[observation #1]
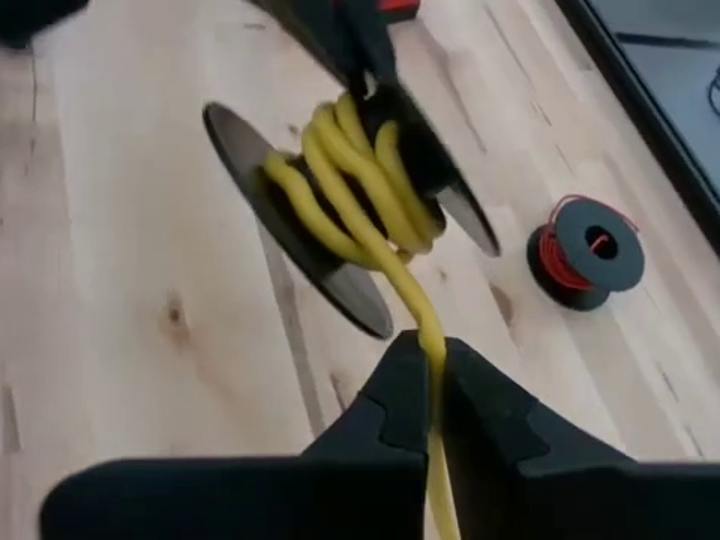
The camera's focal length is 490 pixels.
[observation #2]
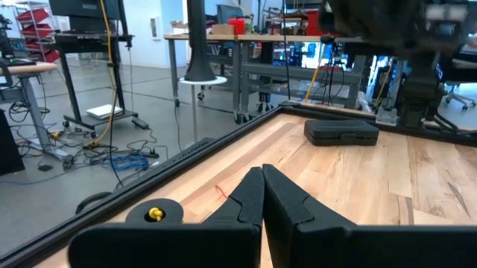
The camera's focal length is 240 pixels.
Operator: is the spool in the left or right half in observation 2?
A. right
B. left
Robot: B.
